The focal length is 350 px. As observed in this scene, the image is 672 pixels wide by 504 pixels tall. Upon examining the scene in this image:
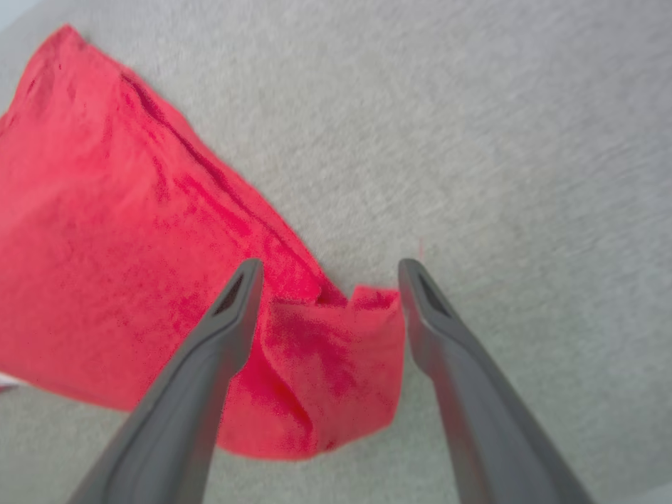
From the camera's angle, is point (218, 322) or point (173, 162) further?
point (173, 162)

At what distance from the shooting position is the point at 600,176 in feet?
0.432

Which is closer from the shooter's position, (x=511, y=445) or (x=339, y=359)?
(x=511, y=445)

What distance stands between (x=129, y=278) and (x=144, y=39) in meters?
0.179

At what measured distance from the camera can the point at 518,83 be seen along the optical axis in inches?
5.86

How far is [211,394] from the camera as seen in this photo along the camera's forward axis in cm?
7.0

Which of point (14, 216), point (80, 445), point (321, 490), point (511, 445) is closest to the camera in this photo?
point (511, 445)

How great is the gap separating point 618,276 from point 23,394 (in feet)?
0.961

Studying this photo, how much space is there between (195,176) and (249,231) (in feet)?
0.158

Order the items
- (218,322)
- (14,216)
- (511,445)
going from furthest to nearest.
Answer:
(14,216), (218,322), (511,445)

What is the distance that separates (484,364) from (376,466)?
0.281ft

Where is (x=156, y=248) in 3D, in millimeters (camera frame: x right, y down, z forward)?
(-95, -2, 181)

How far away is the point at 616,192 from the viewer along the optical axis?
0.423 feet

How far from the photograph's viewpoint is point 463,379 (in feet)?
0.229

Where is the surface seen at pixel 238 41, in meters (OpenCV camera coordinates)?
(-0.059, -0.128, 0.205)

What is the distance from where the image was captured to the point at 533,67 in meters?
0.149

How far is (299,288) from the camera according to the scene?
151 millimetres

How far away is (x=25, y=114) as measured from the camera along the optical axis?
0.240 metres

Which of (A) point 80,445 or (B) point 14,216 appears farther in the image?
(B) point 14,216

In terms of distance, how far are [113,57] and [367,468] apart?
306 millimetres

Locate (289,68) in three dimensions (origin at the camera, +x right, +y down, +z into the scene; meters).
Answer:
(-0.026, -0.100, 0.186)

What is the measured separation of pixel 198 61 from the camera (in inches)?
8.27

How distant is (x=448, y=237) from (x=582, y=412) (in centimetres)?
7.5
